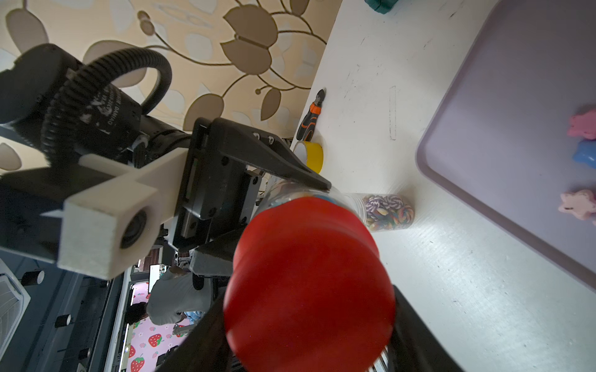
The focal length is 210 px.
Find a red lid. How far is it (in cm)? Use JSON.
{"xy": [309, 305], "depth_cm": 7.1}
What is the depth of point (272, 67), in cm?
61.8
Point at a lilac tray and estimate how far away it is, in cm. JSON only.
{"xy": [495, 151], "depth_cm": 23.3}
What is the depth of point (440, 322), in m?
0.28
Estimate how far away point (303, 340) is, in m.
0.07
